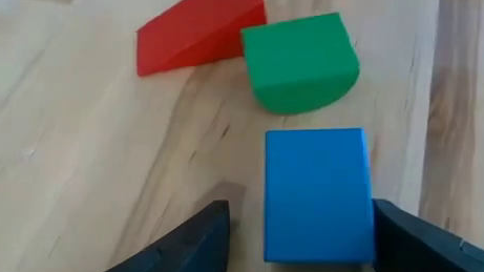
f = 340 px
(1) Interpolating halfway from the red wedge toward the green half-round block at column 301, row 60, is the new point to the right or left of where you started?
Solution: right
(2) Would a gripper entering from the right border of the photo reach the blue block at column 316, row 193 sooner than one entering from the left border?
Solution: yes
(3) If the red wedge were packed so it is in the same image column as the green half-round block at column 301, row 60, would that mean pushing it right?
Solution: yes
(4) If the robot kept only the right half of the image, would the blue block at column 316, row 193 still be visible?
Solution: yes
